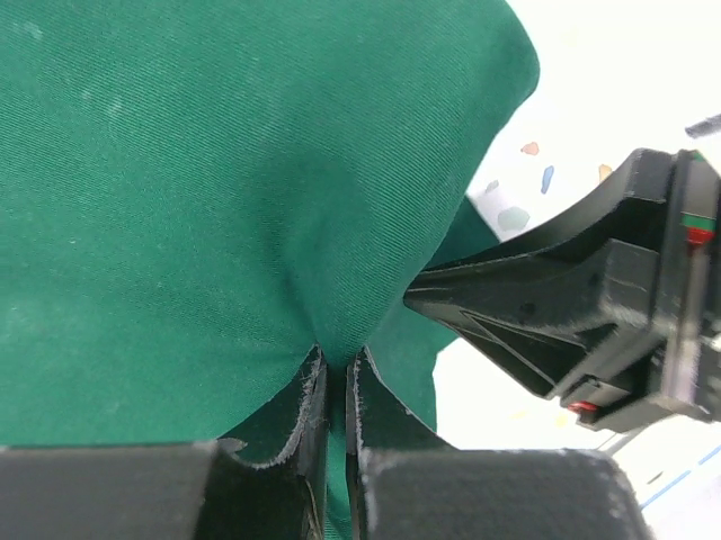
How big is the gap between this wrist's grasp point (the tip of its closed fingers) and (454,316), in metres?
0.065

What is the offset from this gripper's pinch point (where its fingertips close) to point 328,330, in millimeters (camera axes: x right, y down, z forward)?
(-3, -8, -22)

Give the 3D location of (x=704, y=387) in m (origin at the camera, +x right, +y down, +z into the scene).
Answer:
(0.080, 0.027, 0.103)

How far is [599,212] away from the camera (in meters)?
0.138

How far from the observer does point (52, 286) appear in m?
0.170

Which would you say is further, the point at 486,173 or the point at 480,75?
the point at 486,173

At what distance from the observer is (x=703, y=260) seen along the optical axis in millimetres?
114

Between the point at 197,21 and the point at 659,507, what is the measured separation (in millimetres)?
497

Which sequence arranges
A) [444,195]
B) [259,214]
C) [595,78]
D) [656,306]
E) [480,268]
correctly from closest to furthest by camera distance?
[656,306], [444,195], [259,214], [480,268], [595,78]

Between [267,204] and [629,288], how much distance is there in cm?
11.1

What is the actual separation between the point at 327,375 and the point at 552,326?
0.236 ft

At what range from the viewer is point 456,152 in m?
0.127

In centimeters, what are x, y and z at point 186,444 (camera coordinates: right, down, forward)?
(-1.4, 1.3, 3.3)

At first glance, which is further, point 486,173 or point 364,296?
point 486,173

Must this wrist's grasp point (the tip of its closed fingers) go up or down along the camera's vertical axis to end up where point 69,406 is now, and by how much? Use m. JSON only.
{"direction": "down", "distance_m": 0.032}

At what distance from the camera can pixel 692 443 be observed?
357mm

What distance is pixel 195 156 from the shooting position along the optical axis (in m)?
0.148

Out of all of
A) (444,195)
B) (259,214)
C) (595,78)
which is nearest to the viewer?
(444,195)

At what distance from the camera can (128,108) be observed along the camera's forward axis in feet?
0.482

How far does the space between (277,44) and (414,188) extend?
0.062 m

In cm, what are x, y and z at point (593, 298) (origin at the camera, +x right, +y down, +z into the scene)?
(6.2, 0.7, 11.9)

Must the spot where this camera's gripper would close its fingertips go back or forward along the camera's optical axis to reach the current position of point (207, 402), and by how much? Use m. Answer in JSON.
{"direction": "forward", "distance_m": 0.031}

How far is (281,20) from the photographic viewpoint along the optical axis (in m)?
0.133

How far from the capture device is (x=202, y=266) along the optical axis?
16.1 centimetres

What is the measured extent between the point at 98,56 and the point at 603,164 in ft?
0.774

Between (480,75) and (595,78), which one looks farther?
(595,78)

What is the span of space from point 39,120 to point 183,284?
0.075 meters
